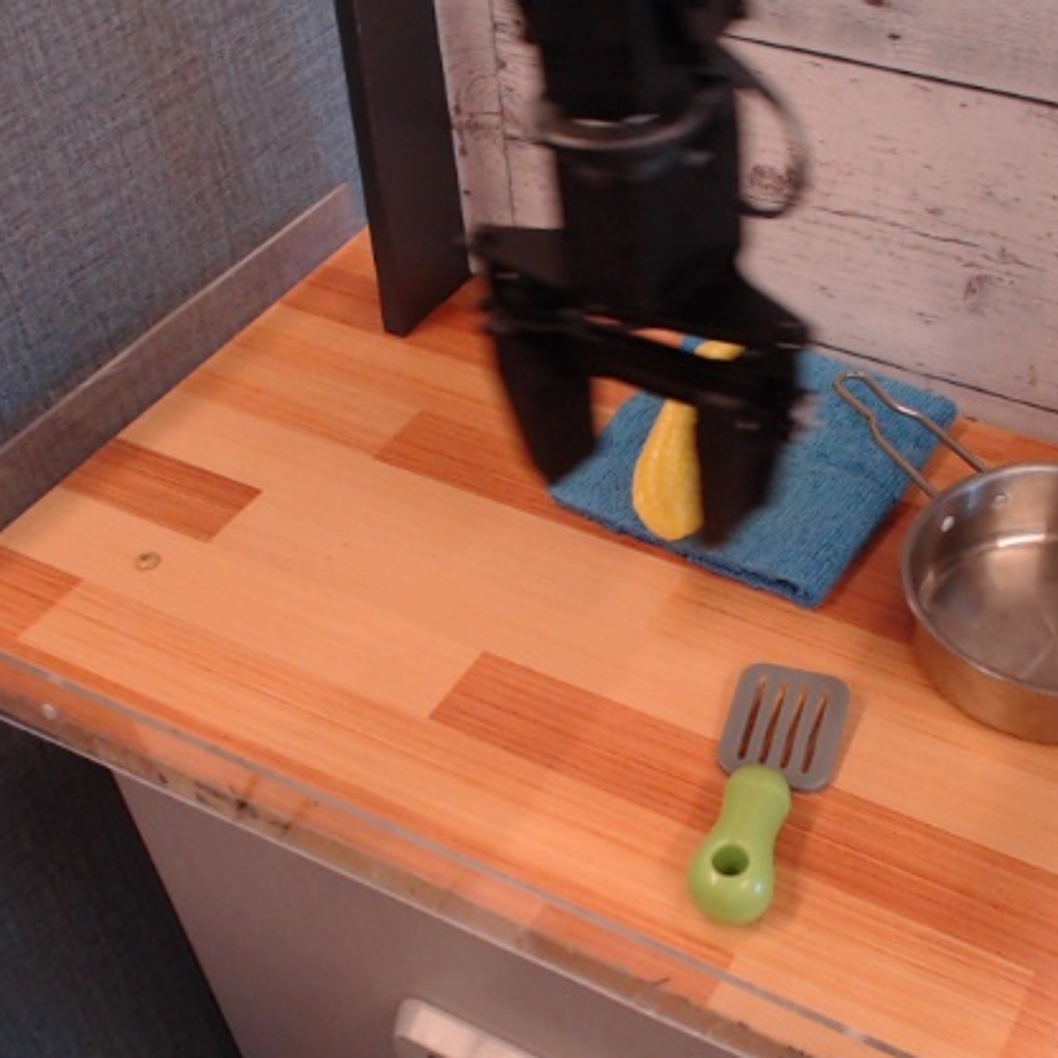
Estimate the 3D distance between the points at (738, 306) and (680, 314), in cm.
1.4
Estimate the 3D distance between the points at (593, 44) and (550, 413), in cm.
11.3
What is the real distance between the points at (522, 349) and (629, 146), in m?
0.077
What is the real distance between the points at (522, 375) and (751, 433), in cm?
6.9
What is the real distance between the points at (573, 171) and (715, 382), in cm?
6.0
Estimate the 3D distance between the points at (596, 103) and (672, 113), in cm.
1.8
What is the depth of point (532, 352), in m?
0.408
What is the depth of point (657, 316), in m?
0.375
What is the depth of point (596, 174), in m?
0.360
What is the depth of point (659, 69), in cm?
34.2
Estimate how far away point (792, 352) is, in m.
0.370
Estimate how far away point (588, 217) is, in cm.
36.9
